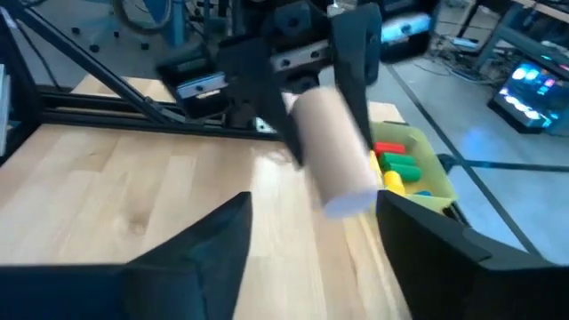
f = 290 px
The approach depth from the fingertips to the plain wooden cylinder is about 26 millimetres.
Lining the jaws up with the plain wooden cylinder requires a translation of 12 millimetres right and 14 millimetres up.
